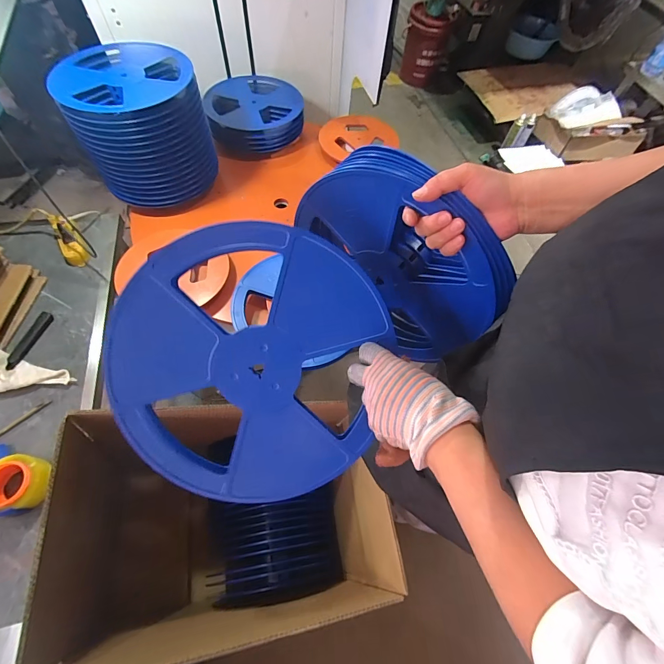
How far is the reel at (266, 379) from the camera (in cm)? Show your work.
Edges: (105, 336), (393, 336)
Actual size ≈ 33.3 cm
Size in the image = 393 - 105 = 288 px
Focal length ≈ 340 px
Distance = focal length × actual size / size in the image = 340 × 33.3 / 288 = 39.3 cm
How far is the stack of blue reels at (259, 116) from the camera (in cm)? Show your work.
Edges: (203, 108), (304, 108)
Actual size ≈ 32.6 cm
Size in the image = 304 - 203 = 101 px
Distance = focal length × actual size / size in the image = 340 × 32.6 / 101 = 109.7 cm
